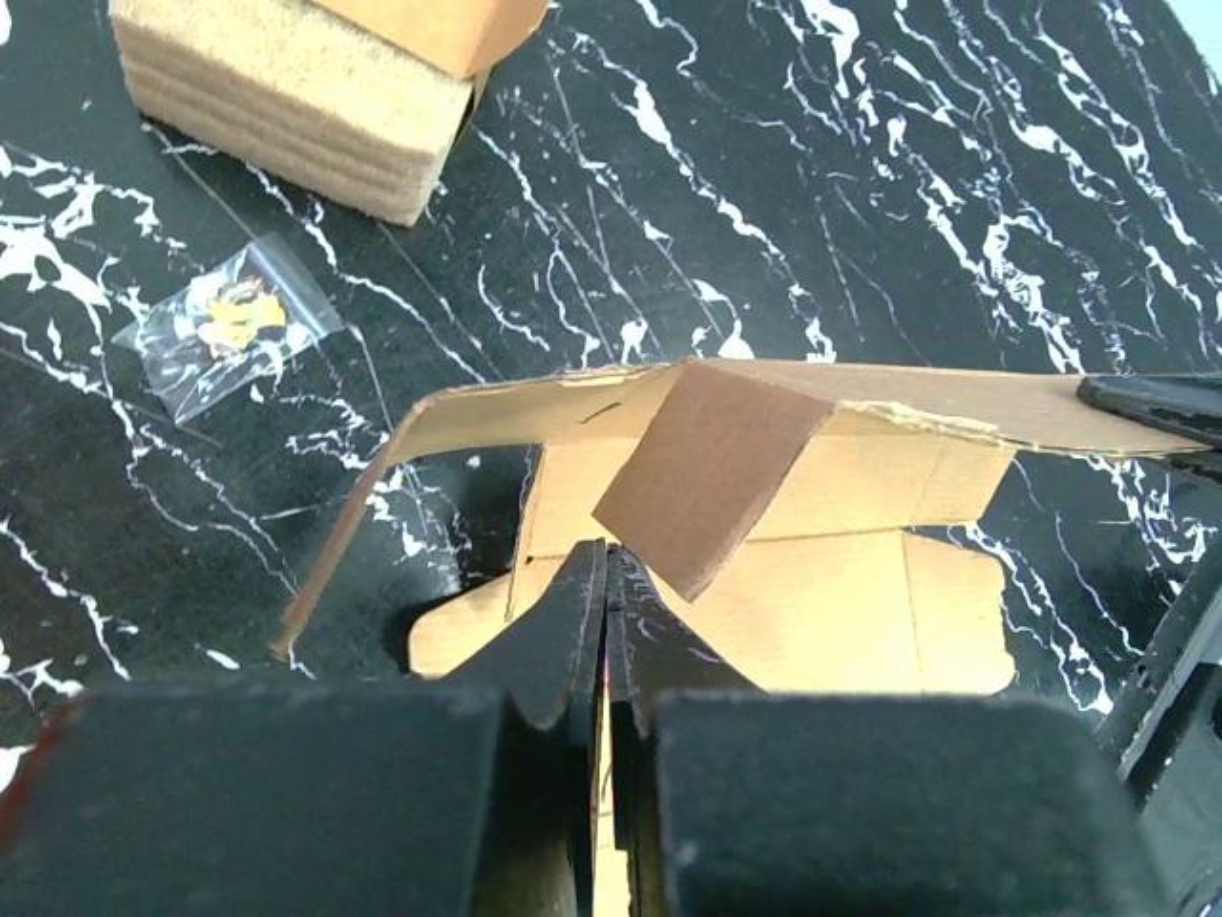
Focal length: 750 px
Operator: Test: the small plastic bag width greater than 5 centimeters?
[1] Yes
[2] No
Robot: 2
Operator: Give the true size of the small plastic bag along its longest axis.
[1] 6 centimeters
[2] 20 centimeters
[3] 36 centimeters
[4] 11 centimeters
Robot: 1
Operator: Let me know the depth of the small plastic bag.
[1] 24 centimeters
[2] 15 centimeters
Robot: 1
Operator: How far is the cardboard at [464, 37] from me, looking through this camera?
[1] 4 centimeters
[2] 24 centimeters
[3] 13 centimeters
[4] 7 centimeters
Robot: 2
